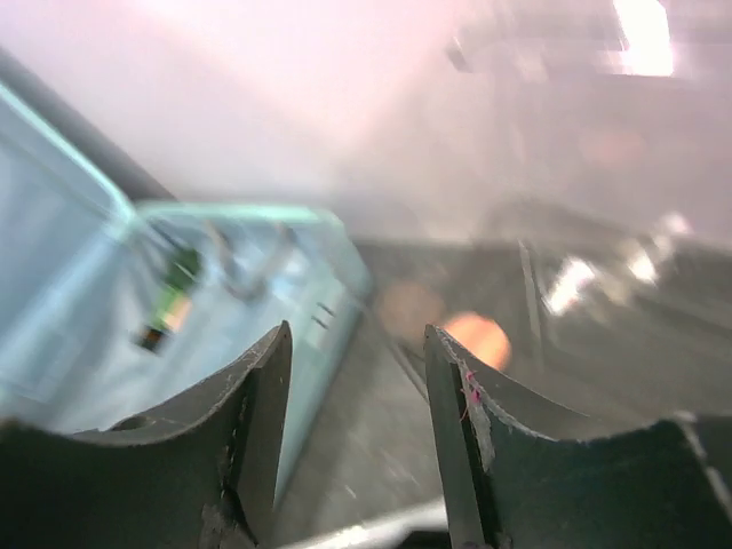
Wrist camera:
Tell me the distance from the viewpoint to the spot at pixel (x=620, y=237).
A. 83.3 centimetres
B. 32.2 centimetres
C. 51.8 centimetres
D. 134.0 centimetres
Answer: C
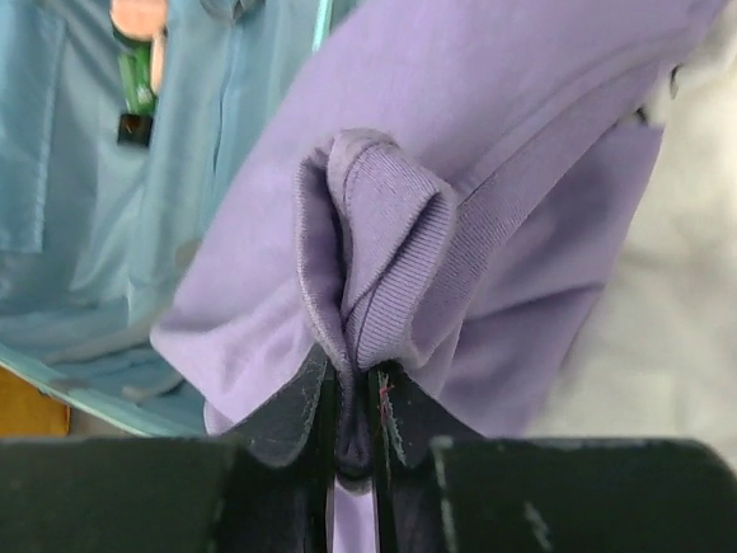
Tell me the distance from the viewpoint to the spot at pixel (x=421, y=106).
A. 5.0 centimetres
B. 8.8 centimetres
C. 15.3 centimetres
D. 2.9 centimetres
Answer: C
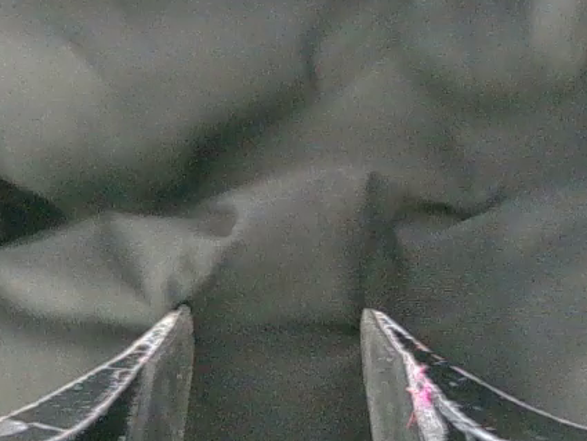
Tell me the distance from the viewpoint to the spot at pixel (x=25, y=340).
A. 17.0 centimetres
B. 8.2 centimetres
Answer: A
